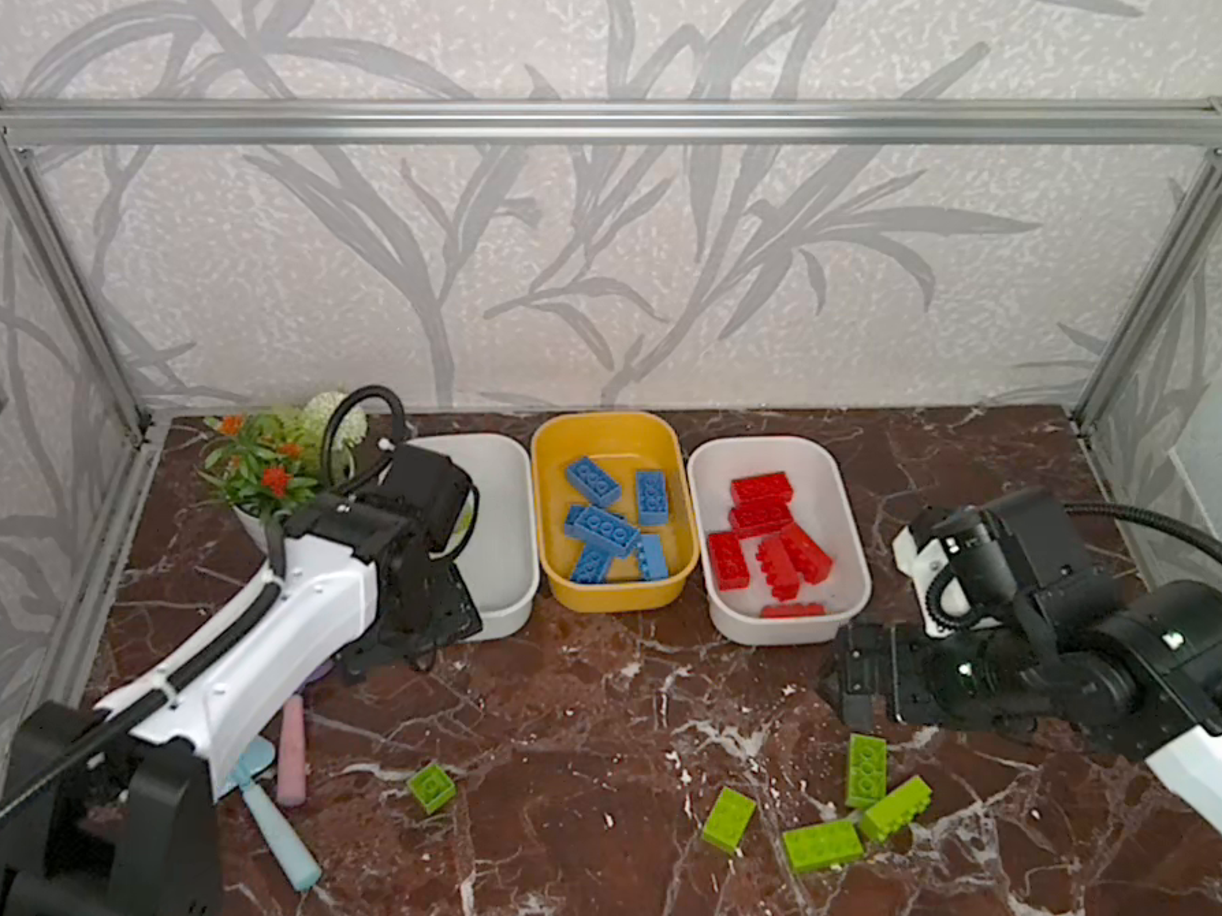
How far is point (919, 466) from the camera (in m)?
1.19
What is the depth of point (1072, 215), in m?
1.07
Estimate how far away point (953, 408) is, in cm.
126.4
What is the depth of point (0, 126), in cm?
94.4
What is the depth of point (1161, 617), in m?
0.49
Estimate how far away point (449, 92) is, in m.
0.96
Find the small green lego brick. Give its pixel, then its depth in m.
(731, 815), 0.899 m
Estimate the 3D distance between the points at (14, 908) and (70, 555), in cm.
75.0
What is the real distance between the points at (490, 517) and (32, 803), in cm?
71.5
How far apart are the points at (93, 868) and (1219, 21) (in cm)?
110.2
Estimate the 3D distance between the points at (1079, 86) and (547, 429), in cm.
62.2
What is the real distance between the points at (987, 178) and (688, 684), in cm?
60.3
